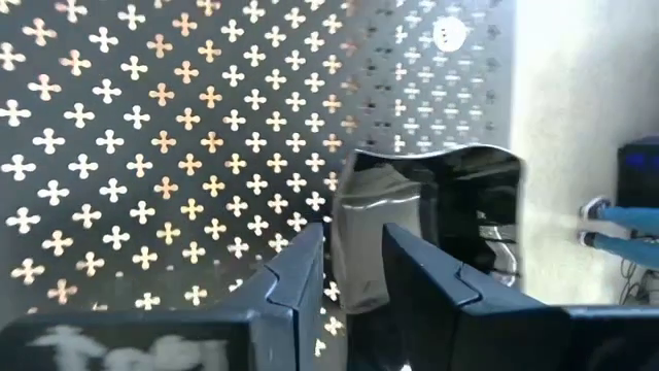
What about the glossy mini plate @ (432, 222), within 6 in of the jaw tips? Yes.
